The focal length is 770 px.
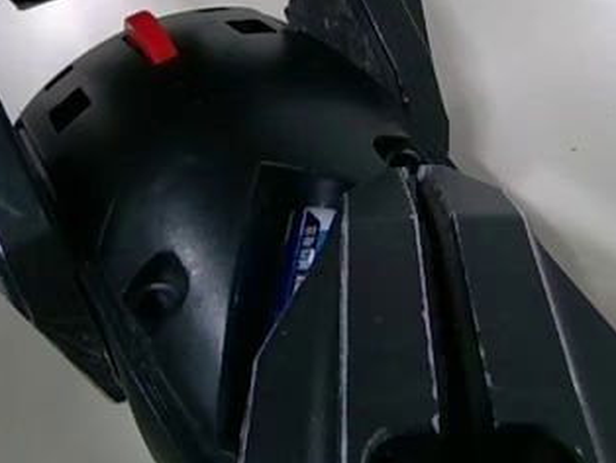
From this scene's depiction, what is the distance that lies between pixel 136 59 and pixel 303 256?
0.052m

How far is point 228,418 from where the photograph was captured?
99 millimetres

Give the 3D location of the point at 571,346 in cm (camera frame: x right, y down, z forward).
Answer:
(2.2, 1.0, 6.5)

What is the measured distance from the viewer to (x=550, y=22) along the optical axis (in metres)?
0.163

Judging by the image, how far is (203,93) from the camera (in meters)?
0.126

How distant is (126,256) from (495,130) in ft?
0.241

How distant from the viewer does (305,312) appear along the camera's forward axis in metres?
0.070

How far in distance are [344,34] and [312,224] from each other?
0.149 ft

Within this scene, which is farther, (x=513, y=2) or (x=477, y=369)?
(x=513, y=2)

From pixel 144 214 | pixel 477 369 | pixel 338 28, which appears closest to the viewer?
pixel 477 369

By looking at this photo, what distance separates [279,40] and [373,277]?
0.079 m

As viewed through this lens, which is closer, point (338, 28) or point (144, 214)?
point (144, 214)

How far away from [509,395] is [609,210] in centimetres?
8.4

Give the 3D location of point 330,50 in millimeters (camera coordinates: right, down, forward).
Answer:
(4, -34, 142)

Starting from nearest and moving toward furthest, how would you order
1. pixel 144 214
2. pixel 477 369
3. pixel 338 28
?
pixel 477 369 < pixel 144 214 < pixel 338 28

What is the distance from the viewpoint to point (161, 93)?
5.03 inches

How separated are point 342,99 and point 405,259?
0.061 m

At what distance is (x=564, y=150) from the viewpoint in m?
0.142

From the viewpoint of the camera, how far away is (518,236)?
0.075 m

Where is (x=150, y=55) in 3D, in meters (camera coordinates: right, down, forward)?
(-0.028, -0.031, 0.134)

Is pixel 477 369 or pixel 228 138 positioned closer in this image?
pixel 477 369

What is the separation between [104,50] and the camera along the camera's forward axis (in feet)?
0.467

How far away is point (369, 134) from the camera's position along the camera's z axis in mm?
123
